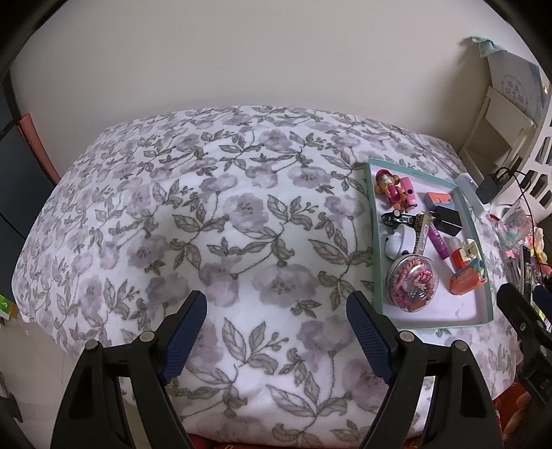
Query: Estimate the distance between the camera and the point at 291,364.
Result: 205 mm
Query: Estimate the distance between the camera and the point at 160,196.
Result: 336 mm
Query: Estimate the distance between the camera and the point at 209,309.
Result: 238 mm
